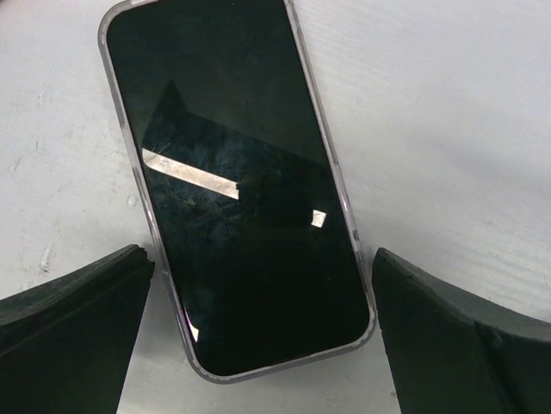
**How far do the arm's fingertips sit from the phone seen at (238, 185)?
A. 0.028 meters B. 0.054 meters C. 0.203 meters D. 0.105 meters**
A

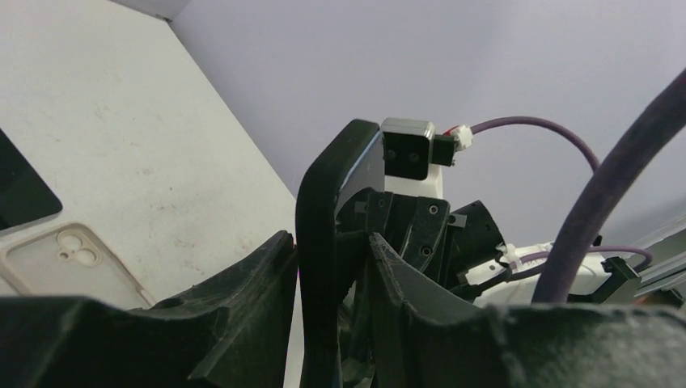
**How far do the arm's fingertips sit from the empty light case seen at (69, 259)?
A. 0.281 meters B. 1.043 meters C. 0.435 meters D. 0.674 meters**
A

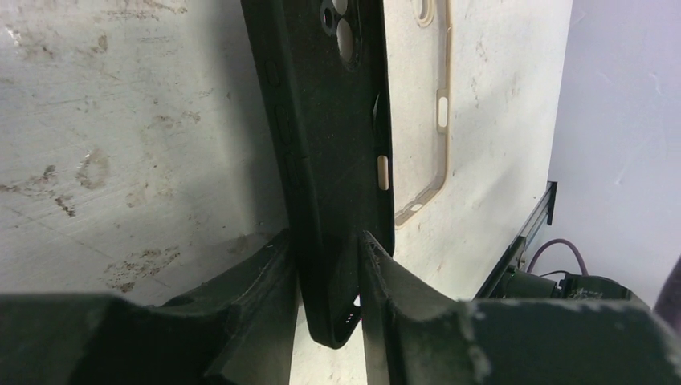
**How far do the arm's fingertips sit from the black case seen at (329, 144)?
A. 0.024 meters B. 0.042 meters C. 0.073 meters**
B

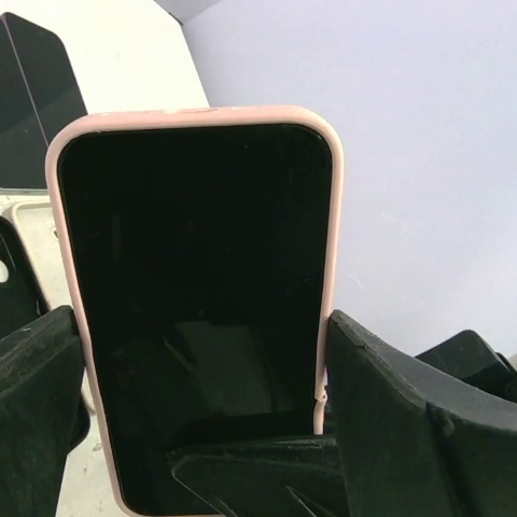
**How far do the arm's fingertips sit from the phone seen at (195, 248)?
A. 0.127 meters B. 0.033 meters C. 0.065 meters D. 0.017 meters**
B

